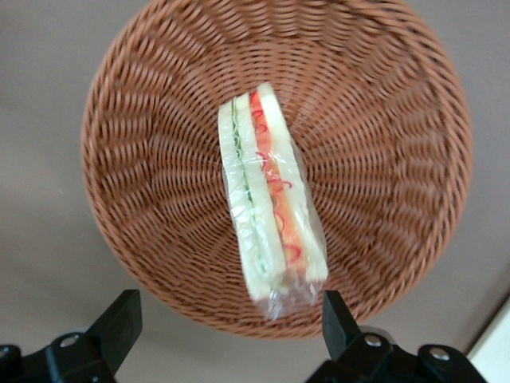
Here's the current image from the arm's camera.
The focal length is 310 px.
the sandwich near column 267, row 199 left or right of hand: right
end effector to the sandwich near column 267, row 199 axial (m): 0.037
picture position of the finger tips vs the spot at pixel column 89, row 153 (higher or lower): lower
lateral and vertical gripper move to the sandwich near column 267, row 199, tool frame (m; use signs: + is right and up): (0.019, 0.044)
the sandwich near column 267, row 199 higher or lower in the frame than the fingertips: higher
